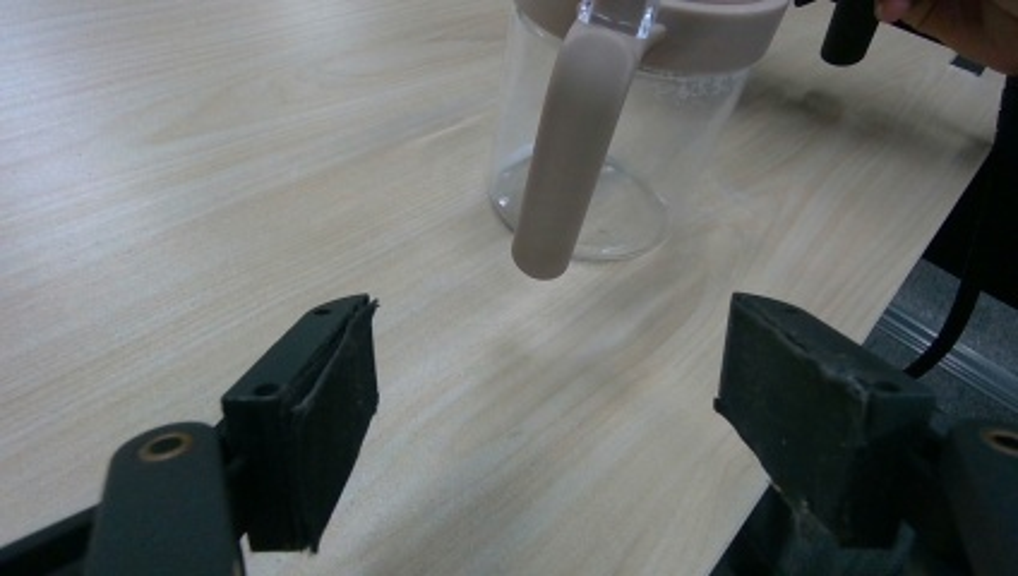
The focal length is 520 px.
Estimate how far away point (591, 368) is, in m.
0.168
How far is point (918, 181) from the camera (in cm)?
27.5
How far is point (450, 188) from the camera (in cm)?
21.7
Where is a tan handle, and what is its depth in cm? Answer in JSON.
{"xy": [599, 54], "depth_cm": 11.7}
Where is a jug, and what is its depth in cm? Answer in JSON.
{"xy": [627, 68], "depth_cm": 11.8}
